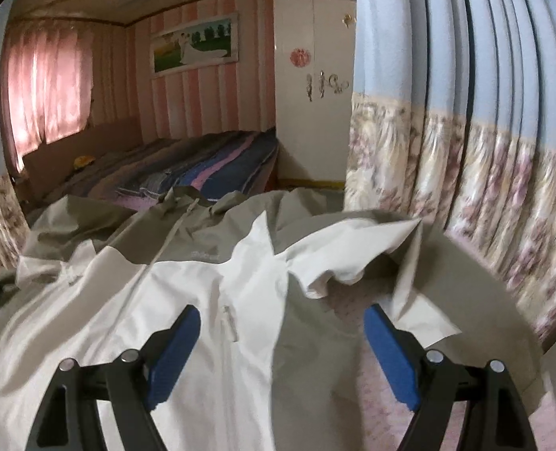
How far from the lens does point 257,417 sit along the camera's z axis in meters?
0.155

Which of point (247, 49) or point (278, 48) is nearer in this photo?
point (278, 48)

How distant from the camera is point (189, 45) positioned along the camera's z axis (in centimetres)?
247.1

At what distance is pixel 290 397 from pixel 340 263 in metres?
0.123

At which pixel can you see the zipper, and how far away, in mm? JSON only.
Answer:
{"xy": [163, 247], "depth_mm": 376}

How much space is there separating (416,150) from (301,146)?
218.7 cm

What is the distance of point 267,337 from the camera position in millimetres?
231

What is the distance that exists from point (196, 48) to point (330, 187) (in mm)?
2579

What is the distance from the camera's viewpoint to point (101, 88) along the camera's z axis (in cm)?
221.7

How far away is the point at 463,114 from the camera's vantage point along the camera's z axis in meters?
0.326

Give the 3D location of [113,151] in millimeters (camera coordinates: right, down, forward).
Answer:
(-2165, -1008, 2590)

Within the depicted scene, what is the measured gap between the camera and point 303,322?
0.234 meters

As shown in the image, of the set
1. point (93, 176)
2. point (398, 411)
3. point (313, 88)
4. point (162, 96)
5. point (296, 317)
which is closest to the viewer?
point (398, 411)

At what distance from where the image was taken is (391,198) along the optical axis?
416mm

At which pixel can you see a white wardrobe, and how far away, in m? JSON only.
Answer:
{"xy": [312, 97], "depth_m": 2.202}

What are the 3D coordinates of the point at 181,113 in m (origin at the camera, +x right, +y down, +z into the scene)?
(-1.346, -1.590, 2.993)

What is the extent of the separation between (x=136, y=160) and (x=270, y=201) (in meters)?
2.271

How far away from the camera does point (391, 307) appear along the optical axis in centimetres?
25.7

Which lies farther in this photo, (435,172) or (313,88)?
(313,88)

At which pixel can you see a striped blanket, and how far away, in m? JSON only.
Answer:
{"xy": [201, 165], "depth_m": 1.617}
